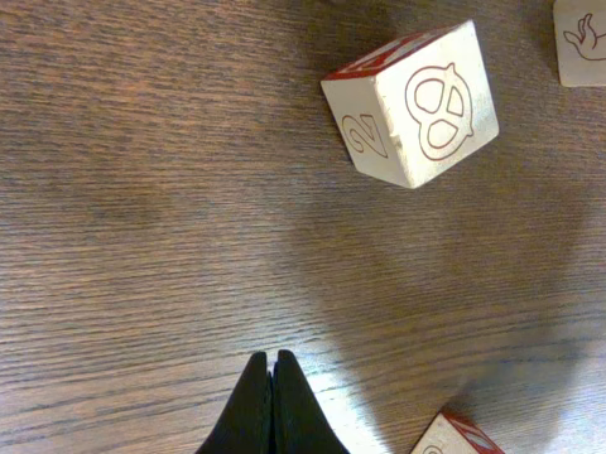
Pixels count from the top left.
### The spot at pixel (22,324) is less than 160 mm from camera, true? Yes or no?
yes

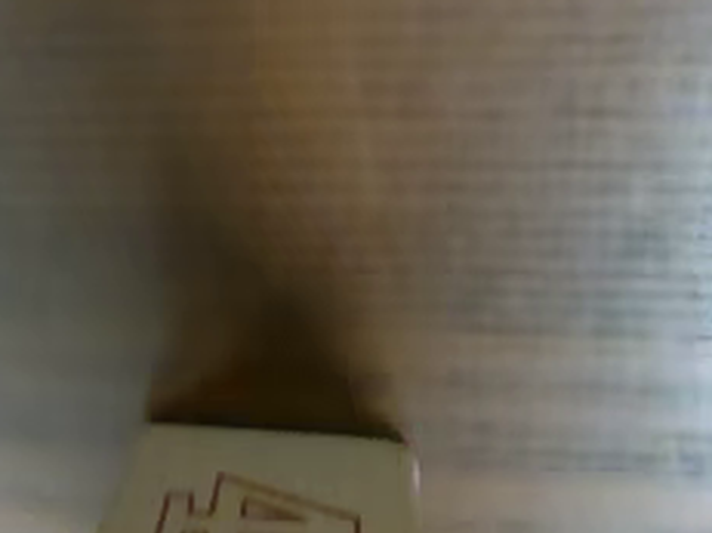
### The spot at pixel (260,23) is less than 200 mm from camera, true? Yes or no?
yes

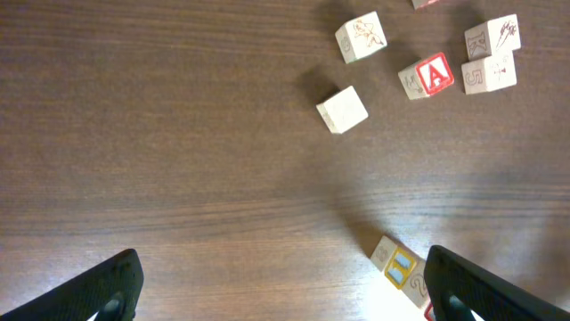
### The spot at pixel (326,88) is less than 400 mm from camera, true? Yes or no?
yes

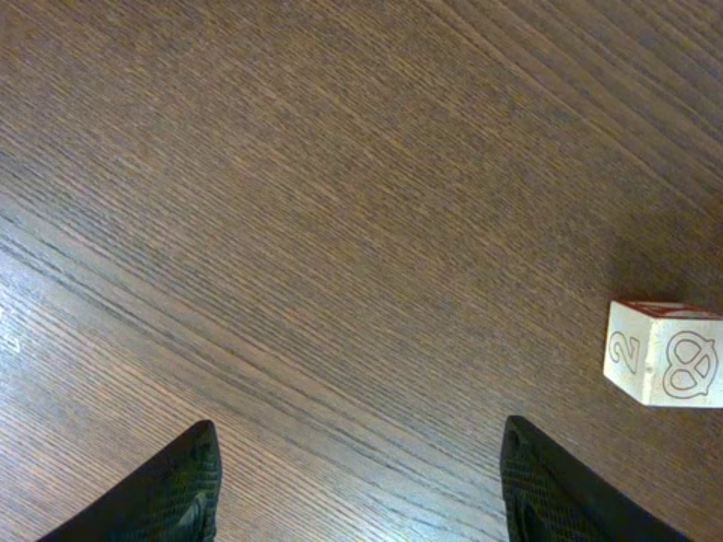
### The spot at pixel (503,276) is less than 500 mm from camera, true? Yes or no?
yes

